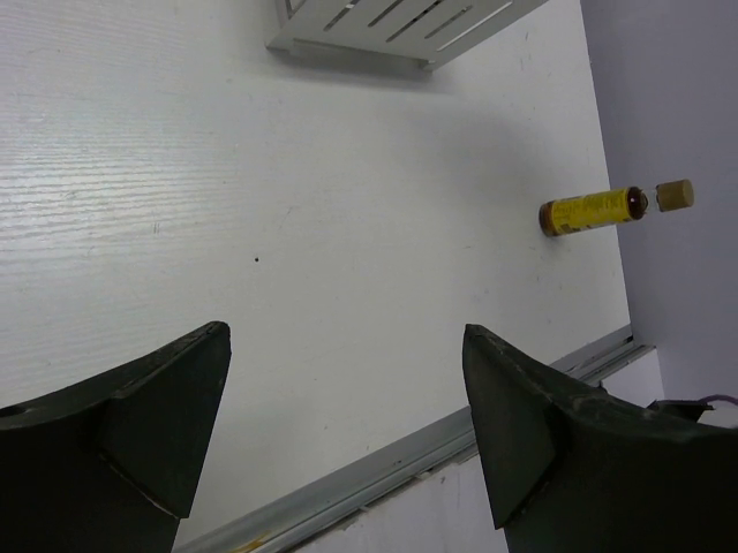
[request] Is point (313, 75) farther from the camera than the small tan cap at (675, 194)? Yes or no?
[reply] no
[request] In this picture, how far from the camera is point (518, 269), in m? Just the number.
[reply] 0.517
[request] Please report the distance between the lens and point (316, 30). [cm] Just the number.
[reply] 33.2
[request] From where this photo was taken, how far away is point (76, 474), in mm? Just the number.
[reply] 70
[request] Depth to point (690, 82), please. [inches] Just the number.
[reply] 24.5
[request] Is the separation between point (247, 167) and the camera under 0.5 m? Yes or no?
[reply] yes
